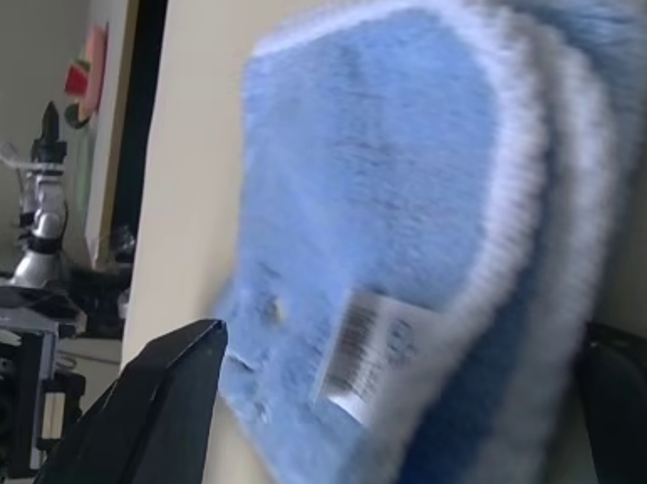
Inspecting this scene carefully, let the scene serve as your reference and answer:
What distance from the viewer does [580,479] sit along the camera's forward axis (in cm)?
12.9

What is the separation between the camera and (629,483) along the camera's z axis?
0.315ft

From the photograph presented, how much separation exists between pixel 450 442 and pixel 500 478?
0.039 feet

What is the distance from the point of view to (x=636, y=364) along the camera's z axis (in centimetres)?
10.1

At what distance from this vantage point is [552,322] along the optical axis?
0.118 m

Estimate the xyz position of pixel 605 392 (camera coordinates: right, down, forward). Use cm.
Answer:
(4.7, 2.5, 10.7)

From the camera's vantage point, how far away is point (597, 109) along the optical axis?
0.376ft

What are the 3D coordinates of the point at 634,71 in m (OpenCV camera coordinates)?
(0.055, -0.030, 0.117)

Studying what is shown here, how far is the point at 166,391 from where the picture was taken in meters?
0.094

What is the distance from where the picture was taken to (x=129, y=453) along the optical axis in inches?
3.20

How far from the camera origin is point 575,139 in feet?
0.376

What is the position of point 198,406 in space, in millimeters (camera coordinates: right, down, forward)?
(-21, 27, 109)

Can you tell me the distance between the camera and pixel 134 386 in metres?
0.095
